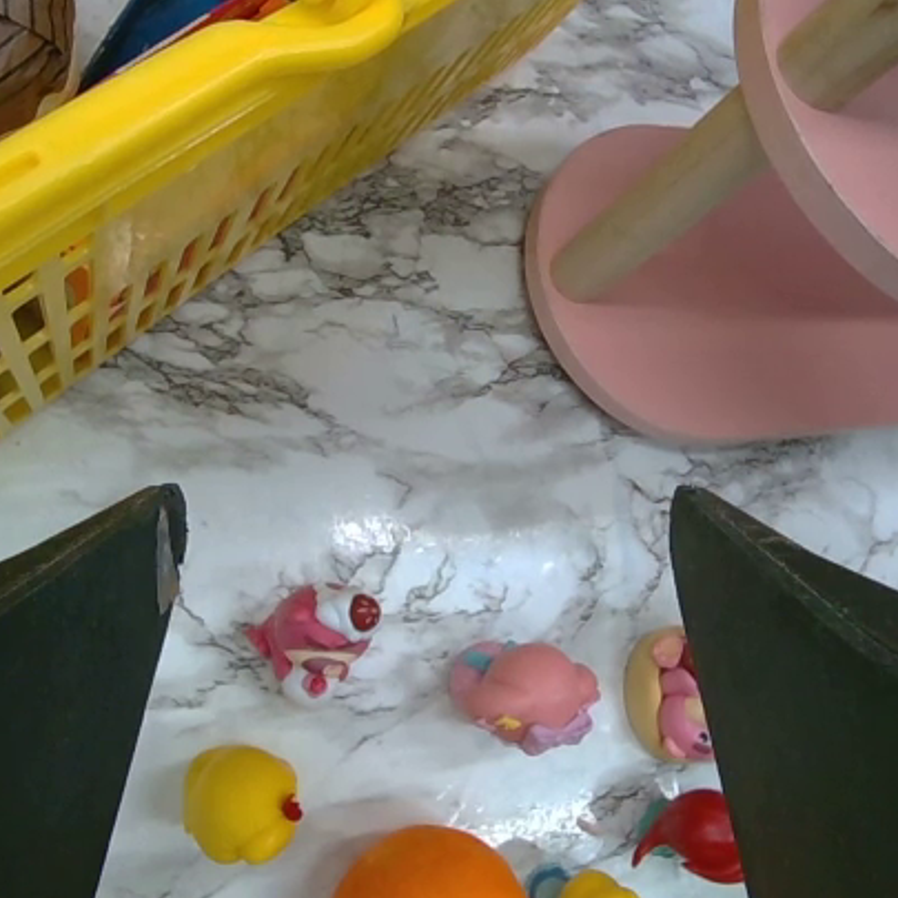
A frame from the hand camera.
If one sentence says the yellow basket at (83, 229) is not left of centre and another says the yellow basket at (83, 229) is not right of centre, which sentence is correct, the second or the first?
the second
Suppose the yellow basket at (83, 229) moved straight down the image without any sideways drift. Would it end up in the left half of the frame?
yes
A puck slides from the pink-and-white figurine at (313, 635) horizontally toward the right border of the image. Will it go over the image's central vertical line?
yes
